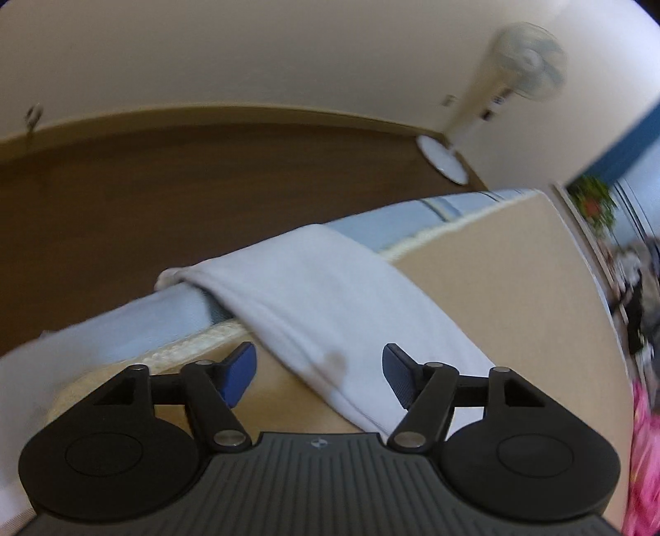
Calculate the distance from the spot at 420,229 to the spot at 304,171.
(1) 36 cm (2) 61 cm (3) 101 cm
3

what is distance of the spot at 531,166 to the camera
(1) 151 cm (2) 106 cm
1

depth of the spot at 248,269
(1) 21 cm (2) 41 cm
1

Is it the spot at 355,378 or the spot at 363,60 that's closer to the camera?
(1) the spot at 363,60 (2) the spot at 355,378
2

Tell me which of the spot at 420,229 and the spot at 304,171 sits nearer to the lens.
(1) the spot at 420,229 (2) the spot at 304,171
1

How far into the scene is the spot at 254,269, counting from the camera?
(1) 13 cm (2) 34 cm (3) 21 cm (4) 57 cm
3

